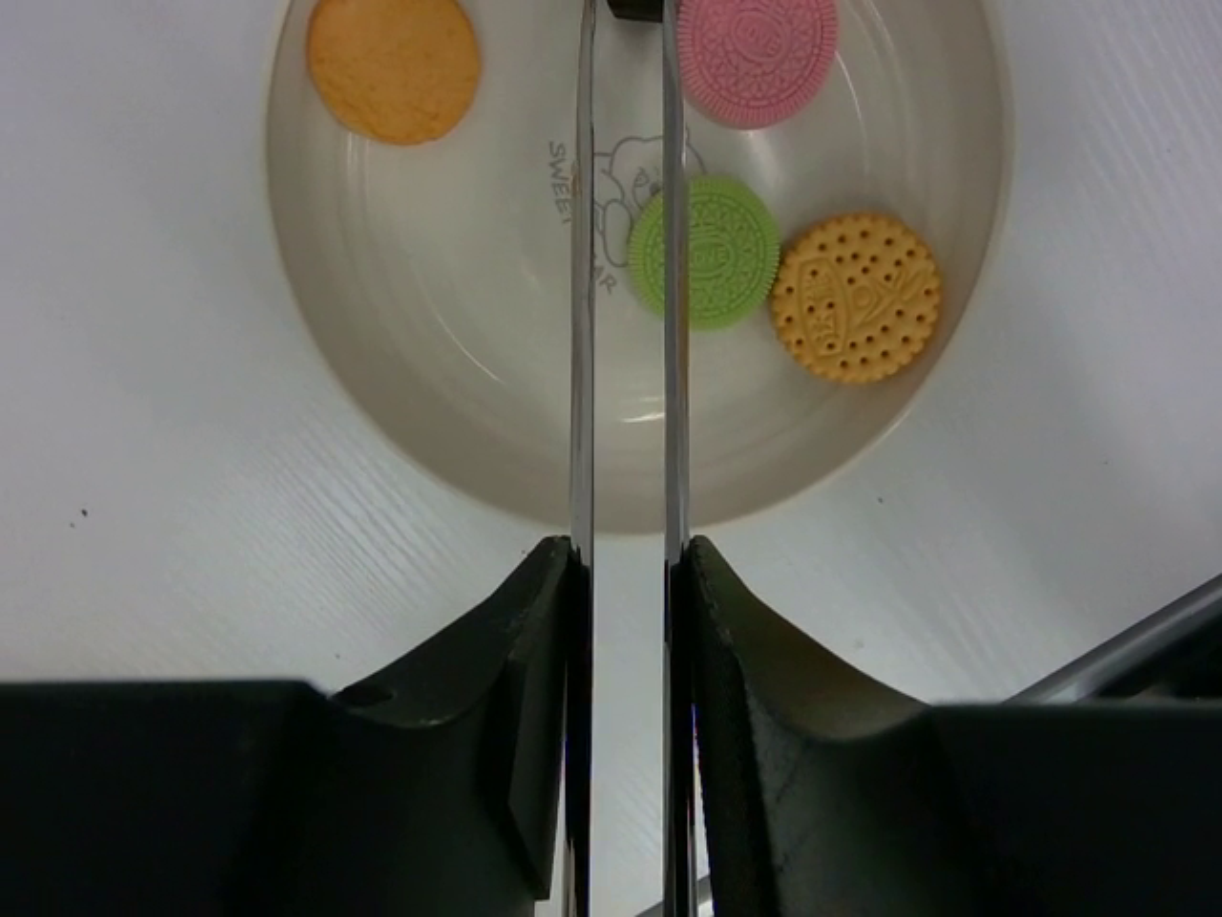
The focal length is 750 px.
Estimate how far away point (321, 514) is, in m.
0.25
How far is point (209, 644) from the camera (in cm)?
26.5
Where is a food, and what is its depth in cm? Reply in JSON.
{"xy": [736, 237], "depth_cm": 21.0}
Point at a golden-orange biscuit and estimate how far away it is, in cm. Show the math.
Position in the image: (392, 62)
Edges: (312, 72), (480, 72)
Span in the image = 480 − 312 = 168 px
Real span ≈ 4.2 cm
Distance from the camera = focal length × real span / span in the image = 750 × 4.2 / 168 = 18.8 cm
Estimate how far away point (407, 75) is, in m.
0.19
